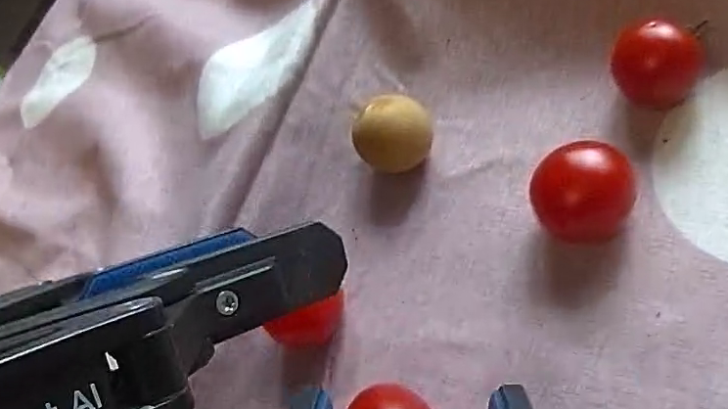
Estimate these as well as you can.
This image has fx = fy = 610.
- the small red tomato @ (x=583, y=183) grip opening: 29 millimetres.
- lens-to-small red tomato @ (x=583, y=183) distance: 155 millimetres.
